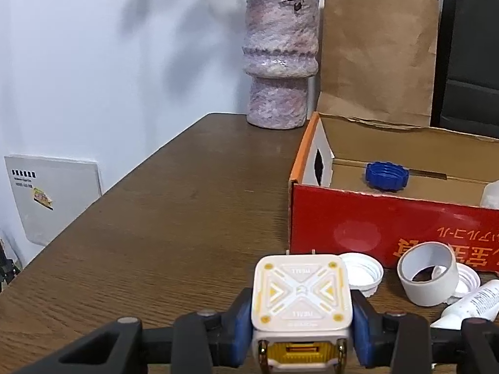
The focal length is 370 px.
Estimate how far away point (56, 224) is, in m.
0.94
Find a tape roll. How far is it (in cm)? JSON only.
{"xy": [431, 292], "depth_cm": 24.2}
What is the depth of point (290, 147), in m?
0.55
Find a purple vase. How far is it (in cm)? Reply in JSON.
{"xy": [281, 34], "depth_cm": 52.8}
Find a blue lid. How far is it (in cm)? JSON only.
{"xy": [384, 176], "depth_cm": 41.9}
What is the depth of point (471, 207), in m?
0.26
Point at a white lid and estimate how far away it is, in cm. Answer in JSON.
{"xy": [366, 273], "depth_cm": 26.8}
